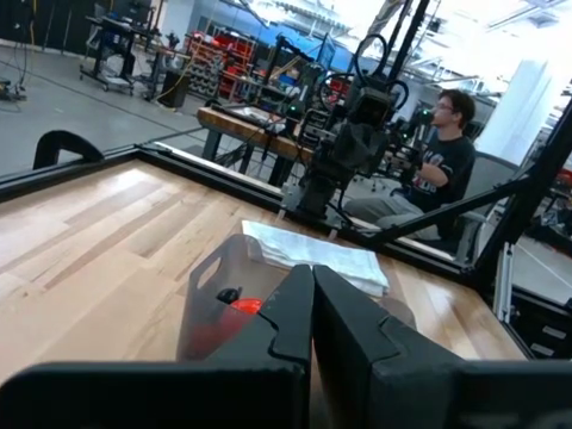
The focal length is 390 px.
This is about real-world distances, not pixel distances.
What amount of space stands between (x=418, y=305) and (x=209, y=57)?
15.507 feet

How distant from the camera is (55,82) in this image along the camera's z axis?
4.99 m

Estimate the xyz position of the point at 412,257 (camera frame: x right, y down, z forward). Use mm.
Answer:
(254, 87, 774)

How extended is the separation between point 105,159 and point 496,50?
5119 millimetres

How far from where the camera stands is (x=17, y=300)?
319 mm

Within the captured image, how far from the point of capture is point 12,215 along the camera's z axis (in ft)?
1.41

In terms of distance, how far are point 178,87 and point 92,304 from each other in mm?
4941

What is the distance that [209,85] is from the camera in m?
4.74

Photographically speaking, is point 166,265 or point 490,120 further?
point 490,120

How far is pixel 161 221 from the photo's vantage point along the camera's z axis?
551 mm

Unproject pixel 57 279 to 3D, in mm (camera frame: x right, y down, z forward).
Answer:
(-217, 62, 361)

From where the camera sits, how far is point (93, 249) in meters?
0.43

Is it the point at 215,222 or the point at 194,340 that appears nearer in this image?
the point at 194,340

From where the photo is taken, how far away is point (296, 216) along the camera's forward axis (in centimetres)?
74.9

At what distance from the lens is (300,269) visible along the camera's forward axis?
0.335ft

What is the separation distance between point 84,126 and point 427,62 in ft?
13.15

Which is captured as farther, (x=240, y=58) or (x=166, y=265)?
(x=240, y=58)

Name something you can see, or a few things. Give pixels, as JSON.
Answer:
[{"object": "seated person", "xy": [447, 142]}]
